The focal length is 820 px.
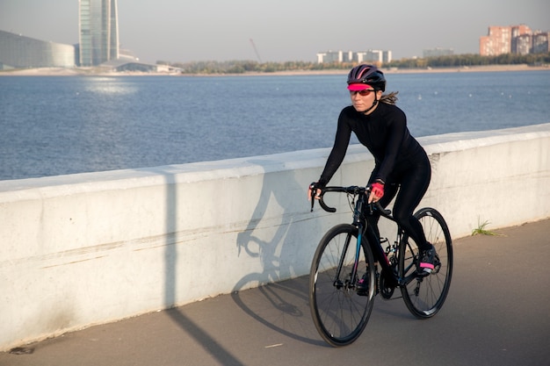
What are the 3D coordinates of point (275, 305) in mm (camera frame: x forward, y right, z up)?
(6188, 3, -929)

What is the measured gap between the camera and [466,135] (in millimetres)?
9195

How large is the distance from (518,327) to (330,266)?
53.4 inches

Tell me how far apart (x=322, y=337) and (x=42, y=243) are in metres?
1.88

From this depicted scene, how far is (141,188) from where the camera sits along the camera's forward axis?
19.1 feet

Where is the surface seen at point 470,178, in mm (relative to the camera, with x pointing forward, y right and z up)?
(8578, 2047, 46)

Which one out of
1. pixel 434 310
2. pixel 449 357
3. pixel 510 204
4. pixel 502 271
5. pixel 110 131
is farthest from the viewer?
pixel 110 131

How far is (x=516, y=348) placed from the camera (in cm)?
515

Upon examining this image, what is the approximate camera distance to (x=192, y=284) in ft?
20.3

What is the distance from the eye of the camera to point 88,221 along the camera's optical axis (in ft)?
18.0

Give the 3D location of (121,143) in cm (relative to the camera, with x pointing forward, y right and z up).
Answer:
(4919, -921, 237)

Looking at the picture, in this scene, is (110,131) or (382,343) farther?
(110,131)

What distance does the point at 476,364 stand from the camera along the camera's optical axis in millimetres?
4891

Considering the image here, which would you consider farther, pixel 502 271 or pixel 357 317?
pixel 502 271

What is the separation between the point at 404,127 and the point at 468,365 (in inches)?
62.0

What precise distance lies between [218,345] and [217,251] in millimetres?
1173

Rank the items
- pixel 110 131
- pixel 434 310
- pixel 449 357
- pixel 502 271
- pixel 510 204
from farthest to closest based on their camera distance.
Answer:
pixel 110 131
pixel 510 204
pixel 502 271
pixel 434 310
pixel 449 357

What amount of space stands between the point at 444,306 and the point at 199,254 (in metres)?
1.89

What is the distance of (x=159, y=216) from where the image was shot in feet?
19.4

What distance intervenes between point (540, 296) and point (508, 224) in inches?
111

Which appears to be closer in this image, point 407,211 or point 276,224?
point 407,211

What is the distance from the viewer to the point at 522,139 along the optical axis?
358 inches

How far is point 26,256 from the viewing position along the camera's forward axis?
5.14 m
